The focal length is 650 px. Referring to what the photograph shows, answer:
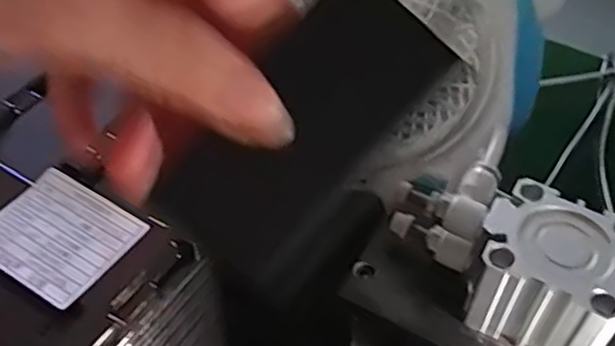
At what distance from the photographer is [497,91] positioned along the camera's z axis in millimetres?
423

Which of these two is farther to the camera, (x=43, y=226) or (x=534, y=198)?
(x=43, y=226)

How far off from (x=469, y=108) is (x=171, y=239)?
0.240 metres

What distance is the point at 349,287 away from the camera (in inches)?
9.81

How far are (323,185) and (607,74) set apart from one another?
0.567 m

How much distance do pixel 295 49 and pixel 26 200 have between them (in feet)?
0.614

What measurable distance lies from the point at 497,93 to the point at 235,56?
30.2cm

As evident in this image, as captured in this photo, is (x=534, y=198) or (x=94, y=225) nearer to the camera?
(x=534, y=198)

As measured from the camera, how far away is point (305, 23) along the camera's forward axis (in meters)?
0.163

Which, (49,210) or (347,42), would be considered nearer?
(347,42)

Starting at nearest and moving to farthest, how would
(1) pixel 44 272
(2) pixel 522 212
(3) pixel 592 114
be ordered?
(2) pixel 522 212 < (1) pixel 44 272 < (3) pixel 592 114

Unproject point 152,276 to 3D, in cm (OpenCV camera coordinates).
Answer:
(-6.5, 4.3, 27.4)

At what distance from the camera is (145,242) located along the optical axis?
28.1 centimetres

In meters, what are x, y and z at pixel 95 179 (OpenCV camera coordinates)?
(-0.107, 0.003, 0.328)

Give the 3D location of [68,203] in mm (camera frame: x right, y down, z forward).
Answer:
(-108, 14, 296)

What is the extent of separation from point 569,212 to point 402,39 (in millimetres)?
105

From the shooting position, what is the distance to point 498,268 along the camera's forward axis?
0.212 metres

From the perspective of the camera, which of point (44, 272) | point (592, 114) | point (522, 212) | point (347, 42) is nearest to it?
point (347, 42)

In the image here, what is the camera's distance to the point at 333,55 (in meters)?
0.167

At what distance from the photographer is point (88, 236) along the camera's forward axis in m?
0.284

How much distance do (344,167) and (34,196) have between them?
183 millimetres

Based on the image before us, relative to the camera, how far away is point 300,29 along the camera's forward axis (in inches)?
6.41

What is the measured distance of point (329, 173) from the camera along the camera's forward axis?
0.574ft
